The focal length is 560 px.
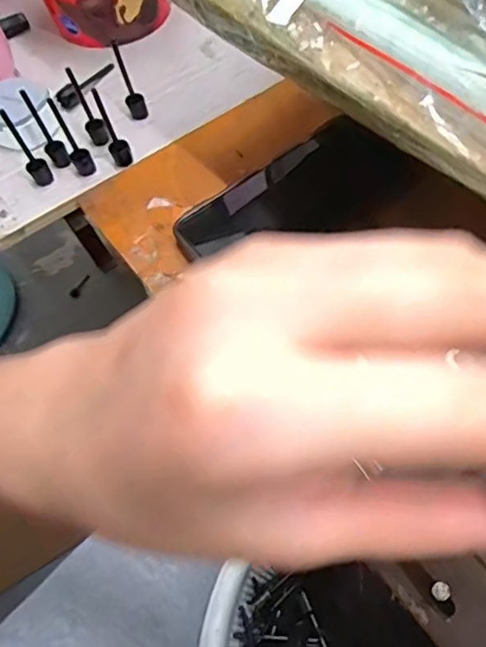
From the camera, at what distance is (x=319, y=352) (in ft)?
0.309

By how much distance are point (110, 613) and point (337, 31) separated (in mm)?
399

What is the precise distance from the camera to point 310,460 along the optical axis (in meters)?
0.091

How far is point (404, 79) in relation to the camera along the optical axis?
236 mm

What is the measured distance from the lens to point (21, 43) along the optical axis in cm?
55.2

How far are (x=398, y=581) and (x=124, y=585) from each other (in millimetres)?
245

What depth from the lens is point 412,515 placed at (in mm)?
117

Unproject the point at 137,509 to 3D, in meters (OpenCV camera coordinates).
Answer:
(-0.019, 0.036, 0.113)

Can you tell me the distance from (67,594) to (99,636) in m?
0.047

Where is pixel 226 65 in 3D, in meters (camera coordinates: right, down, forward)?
(-0.010, -0.223, 0.486)

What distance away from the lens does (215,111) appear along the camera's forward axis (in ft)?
1.531

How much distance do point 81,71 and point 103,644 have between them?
453 mm

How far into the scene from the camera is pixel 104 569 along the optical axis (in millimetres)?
439

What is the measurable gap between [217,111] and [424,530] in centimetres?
41.7

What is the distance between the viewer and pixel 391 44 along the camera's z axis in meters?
0.241

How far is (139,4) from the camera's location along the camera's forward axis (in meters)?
0.500

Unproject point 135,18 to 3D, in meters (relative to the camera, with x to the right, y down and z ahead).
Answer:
(-0.089, -0.269, 0.510)
